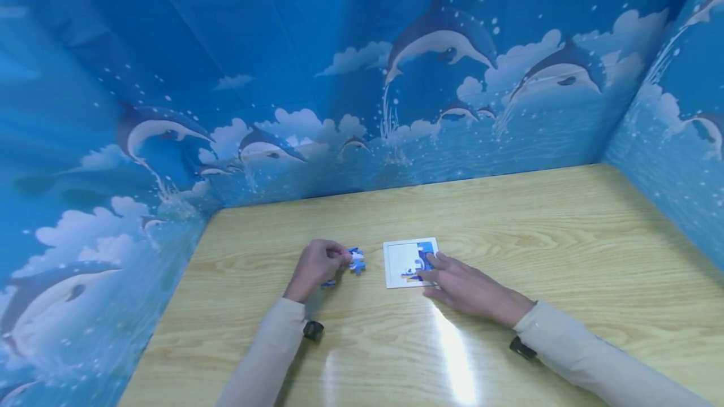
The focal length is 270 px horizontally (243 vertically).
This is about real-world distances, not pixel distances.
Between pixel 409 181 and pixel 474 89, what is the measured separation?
256 millimetres

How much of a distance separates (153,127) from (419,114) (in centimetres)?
53.1

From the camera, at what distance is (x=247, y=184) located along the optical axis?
26.58 inches

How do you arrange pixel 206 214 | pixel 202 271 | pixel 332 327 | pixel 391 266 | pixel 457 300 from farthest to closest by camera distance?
pixel 206 214 → pixel 202 271 → pixel 391 266 → pixel 332 327 → pixel 457 300

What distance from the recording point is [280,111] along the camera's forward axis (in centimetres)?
51.4

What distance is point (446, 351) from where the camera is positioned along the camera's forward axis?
1.367ft

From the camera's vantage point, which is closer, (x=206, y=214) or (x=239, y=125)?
(x=239, y=125)

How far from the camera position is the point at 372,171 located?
63.7 centimetres

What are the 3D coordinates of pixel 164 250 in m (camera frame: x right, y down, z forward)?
(-0.419, 0.109, 0.567)

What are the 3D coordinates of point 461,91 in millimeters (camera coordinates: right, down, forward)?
(185, -234, 504)

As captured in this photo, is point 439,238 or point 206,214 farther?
point 206,214

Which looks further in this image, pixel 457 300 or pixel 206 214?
pixel 206 214

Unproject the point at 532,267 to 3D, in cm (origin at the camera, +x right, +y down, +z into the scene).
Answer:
(30.4, 12.6, 48.1)

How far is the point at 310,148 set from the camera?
0.563 meters

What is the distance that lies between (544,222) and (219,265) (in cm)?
70.8

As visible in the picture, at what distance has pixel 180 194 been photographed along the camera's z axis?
1.975 feet

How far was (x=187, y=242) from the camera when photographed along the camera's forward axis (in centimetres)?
64.2

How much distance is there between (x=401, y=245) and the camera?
0.556 metres

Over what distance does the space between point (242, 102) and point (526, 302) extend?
1.956ft

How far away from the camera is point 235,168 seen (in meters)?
0.652

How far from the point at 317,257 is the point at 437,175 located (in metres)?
0.372

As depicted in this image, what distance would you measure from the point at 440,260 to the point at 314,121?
14.76 inches

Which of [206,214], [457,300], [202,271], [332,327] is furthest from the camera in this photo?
[206,214]
